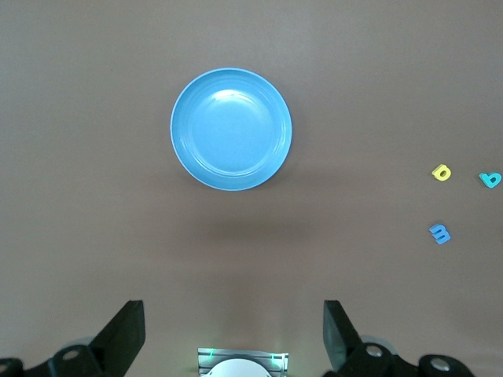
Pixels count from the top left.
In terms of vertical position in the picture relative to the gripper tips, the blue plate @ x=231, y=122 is further up.
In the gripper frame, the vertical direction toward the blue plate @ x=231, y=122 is up.
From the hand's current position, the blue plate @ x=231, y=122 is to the left.
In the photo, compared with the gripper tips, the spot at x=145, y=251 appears higher.
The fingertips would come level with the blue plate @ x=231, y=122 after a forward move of 357 millimetres.
